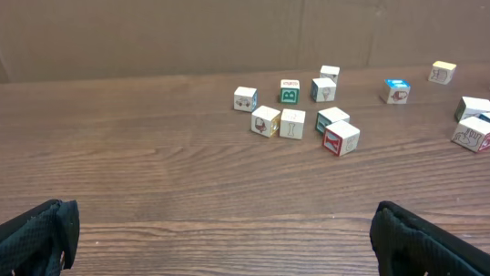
**Going sideways from the left border of the picture to the white cube located at [476, 131], would the path cross the pale wooden cube located at [342, 134]'s horizontal position?**
Yes.

**If a vertical crop line were drawn between the hammer-print cube located at [332, 115] and the white cube located at [476, 131], which side, right or left, should you keep to retain the hammer-print cube located at [332, 115]?**
Left.

**Would it be wrong to say the gripper is to the right of the pale wooden cube located at [342, 134] in the wrist camera image?**
Yes.

**From the camera's view, to sweep the hammer-print cube located at [332, 115] away from the gripper, do you sweep to the right?**
Yes.

